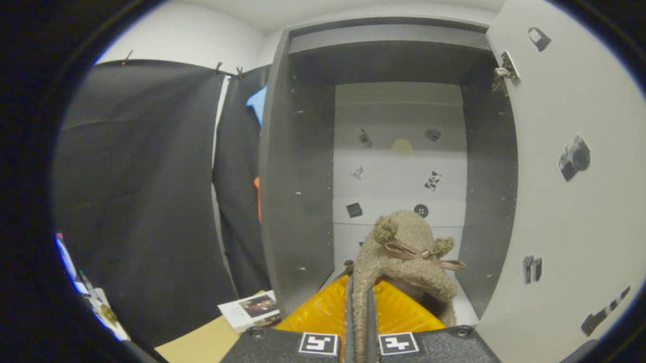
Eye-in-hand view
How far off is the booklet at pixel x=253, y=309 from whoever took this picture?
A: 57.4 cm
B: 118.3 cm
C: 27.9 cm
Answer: A: 57.4 cm
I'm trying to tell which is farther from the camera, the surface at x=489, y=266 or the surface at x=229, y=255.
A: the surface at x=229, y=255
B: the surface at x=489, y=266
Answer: A: the surface at x=229, y=255
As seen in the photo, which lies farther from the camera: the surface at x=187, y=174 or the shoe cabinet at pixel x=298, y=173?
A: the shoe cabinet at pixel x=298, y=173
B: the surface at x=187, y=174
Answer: B: the surface at x=187, y=174
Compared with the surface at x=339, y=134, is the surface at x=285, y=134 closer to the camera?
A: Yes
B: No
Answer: A: Yes
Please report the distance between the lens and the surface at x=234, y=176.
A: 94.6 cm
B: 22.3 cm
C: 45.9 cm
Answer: A: 94.6 cm
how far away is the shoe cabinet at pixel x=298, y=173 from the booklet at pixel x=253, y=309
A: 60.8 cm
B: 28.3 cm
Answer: A: 60.8 cm
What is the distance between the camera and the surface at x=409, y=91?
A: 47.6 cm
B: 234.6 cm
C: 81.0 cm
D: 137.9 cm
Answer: A: 47.6 cm
